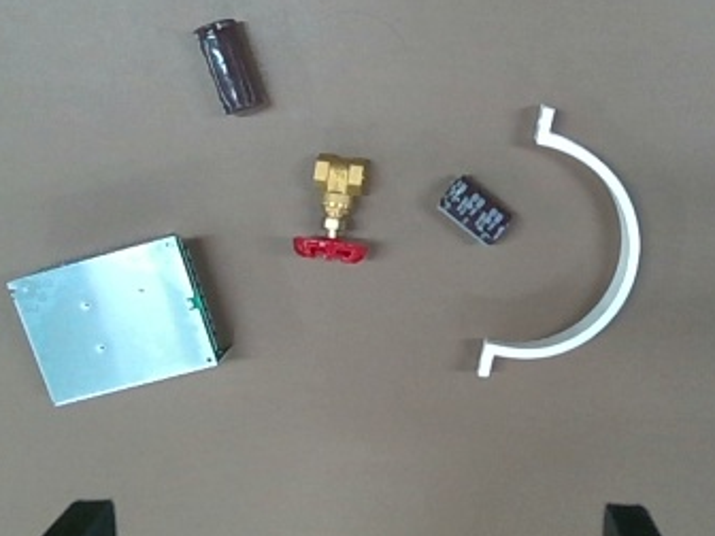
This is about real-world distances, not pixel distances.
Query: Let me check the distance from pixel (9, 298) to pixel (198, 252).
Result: Approximately 153 millimetres.
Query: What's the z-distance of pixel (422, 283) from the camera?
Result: Around 609 millimetres.
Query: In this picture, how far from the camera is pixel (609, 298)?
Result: About 575 millimetres from the camera.
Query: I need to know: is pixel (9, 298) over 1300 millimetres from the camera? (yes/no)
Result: No.
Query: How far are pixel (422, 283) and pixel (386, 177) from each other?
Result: It comes to 83 millimetres.
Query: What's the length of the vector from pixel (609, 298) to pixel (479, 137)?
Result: 147 millimetres or so.
